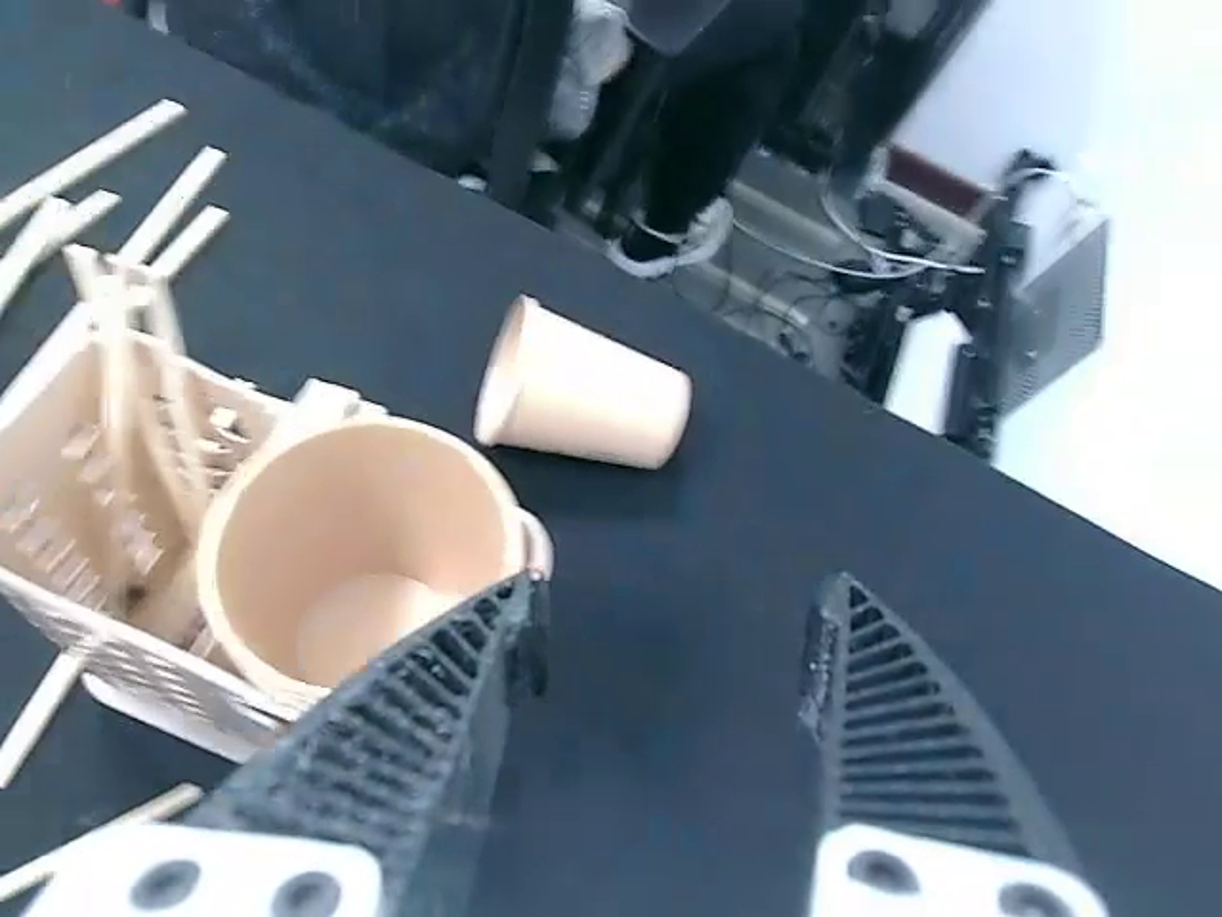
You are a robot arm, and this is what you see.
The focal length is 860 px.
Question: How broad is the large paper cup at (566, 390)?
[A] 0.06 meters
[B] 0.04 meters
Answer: [A]

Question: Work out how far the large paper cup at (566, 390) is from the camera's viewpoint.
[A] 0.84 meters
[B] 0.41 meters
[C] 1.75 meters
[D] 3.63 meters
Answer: [B]

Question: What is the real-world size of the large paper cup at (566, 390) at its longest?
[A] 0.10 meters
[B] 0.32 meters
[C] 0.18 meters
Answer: [A]

